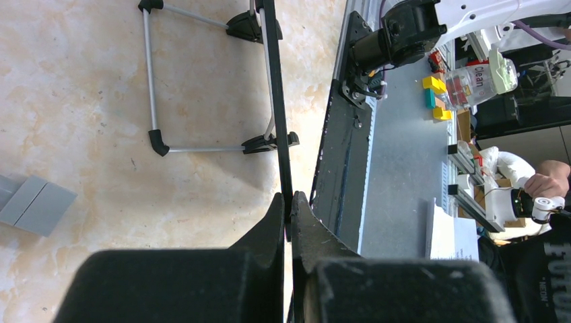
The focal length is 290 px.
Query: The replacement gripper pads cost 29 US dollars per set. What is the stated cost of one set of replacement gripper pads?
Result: 29 US dollars
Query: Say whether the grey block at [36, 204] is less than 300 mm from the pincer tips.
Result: yes
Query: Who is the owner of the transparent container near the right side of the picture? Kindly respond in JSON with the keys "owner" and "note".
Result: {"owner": null, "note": "The owner cannot be determined from the photo."}
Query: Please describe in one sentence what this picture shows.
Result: The picture shows a view past black gripper fingers over a pale mottled surface, with a frame of thin rods and black joints, part of a robot arm, and a cluttered background.
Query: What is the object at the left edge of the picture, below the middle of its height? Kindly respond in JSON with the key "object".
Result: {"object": "grey block"}
